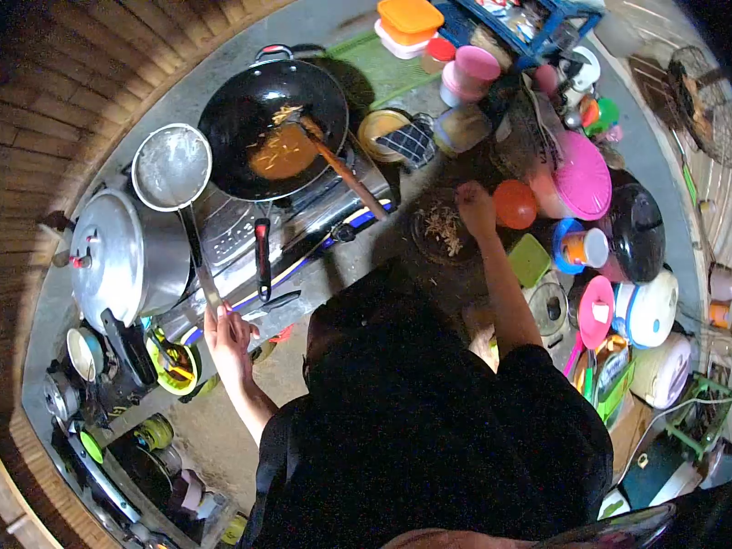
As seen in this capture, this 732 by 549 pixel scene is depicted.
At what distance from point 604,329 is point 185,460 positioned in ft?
7.972

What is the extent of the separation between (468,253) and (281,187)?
47.1 cm

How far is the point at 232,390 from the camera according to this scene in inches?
12.69

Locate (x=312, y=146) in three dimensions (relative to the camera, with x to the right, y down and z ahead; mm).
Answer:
(-111, -274, 548)

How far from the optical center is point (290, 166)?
0.550 meters

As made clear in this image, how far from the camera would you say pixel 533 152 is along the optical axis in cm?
56.9

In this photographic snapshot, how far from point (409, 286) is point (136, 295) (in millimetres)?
612

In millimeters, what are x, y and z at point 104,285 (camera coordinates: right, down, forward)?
(-489, 16, 356)

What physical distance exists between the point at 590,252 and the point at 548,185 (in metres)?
0.210

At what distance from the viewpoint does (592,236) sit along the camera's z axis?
474 millimetres

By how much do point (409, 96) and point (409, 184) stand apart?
26.8 centimetres

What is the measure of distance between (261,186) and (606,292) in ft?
3.102

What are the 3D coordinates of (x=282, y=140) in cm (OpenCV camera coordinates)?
(-17.7, -29.2, 54.2)

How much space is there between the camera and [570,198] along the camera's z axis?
48.9 cm

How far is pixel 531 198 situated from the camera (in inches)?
23.73

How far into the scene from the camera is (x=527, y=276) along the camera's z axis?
639mm

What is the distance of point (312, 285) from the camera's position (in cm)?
70.6

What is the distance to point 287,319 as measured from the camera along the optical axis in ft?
2.360
